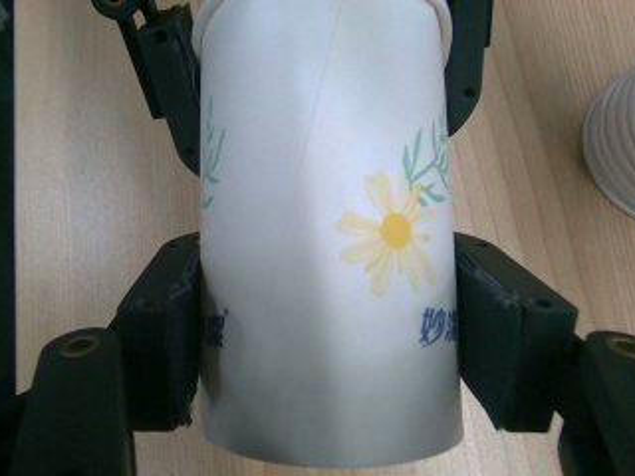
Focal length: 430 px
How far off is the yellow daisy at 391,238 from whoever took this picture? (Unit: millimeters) The yellow daisy at 391,238 sits about 72 millimeters away.
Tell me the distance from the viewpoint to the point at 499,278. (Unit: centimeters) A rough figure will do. I'd estimate 8 centimeters.
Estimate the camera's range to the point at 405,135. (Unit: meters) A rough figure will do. The depth is 0.07 meters.
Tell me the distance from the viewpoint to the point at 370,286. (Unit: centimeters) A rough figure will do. 7 centimeters or so.
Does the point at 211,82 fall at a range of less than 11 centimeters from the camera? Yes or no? Yes.
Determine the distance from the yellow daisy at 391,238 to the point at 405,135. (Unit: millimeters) Approximately 18 millimeters.
